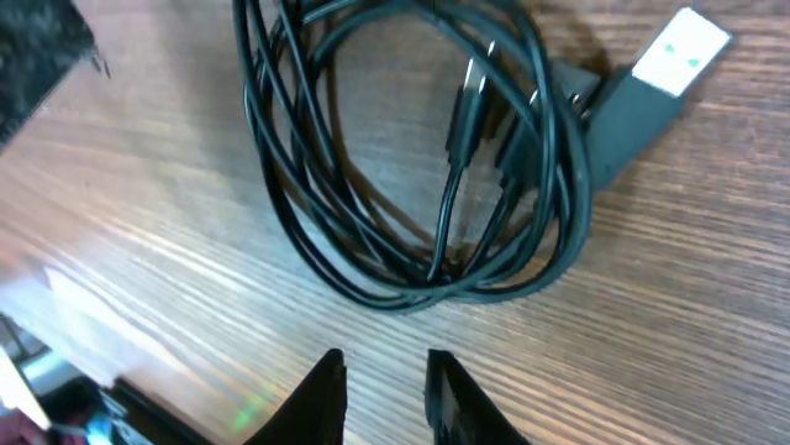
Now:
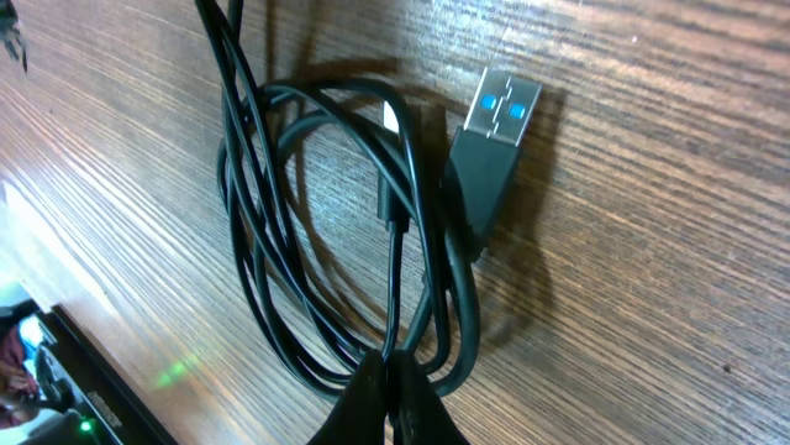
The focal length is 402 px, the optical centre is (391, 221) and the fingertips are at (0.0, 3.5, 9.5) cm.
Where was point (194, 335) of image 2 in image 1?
[270, 364]
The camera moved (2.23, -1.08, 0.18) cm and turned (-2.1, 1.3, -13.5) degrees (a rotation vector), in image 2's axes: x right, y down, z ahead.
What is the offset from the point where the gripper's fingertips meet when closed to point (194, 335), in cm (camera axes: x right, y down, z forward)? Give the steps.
Match in image 1: (270, 364)
Lens distortion: small
With the camera's turn undone = (270, 364) rotated by (2.1, -1.3, 13.5) degrees = (233, 316)
Shift in x = 233 - 194 = 39 px
Pixels from centre = 233 - 391 = -158 px
Depth = (focal length · move right - pixels from centre · move ahead) / shift = (402 · 2.23 - (-158) · 0.18) / 39 = (896.46 - (-28.44)) / 39 = 924.9 / 39 = 23.7 cm
Right of the camera = (x - centre x) · depth / focal length = (194 - 391) · 23.7 / 402 = -11.6 cm
Down from the camera = (y - centre y) · depth / focal length = (335 - 221) · 23.7 / 402 = 6.7 cm
From the fingertips = (right, down, depth) - fingertips = (-11.6, 6.7, 23.7) - (0.0, 3.5, 9.5) = (-11.6, 3.2, 14.2) cm
Between the fingers? no
